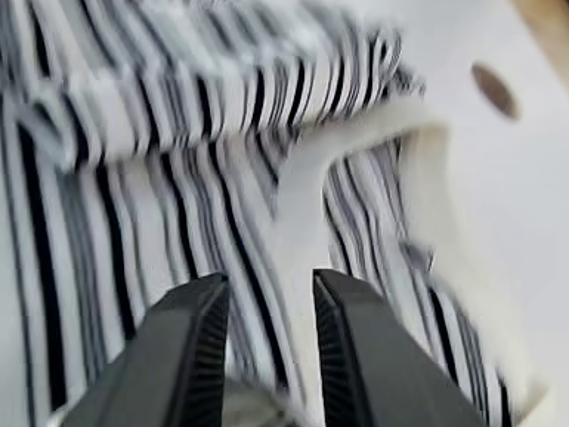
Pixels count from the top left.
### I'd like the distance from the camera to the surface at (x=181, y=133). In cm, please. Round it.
approx. 14 cm

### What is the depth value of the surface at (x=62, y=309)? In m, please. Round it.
approx. 0.11 m

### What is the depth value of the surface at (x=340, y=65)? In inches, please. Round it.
approx. 7 in

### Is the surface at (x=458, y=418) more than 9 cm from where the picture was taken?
no

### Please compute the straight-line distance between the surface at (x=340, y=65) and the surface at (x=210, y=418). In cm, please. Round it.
approx. 14 cm

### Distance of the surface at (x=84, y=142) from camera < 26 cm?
yes

